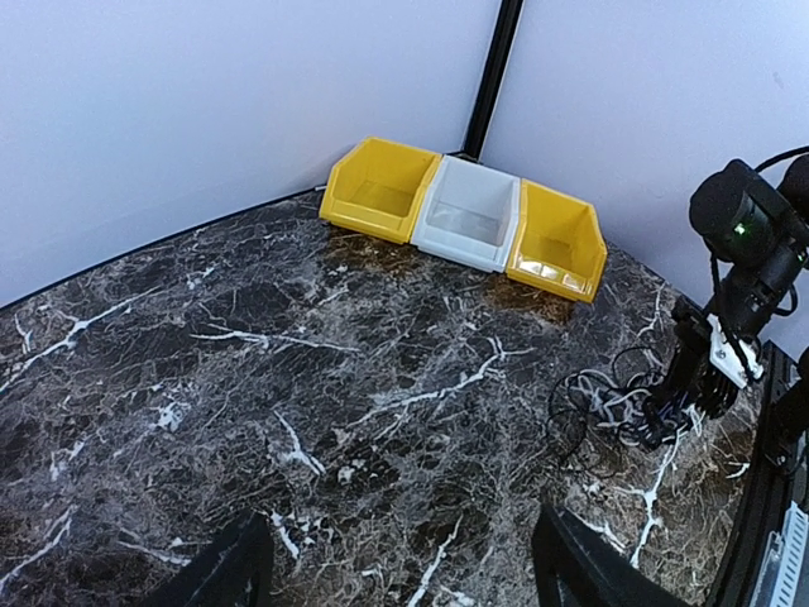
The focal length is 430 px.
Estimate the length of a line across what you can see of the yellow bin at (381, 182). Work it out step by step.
Physical size ≈ 12.1 cm
Opposite edges: (332, 172), (423, 200)
Apparent size = √((423 - 332)² + (200 - 172)²) = 95 px
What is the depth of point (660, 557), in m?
0.296
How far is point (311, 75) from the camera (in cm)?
53.7
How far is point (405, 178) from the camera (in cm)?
65.3
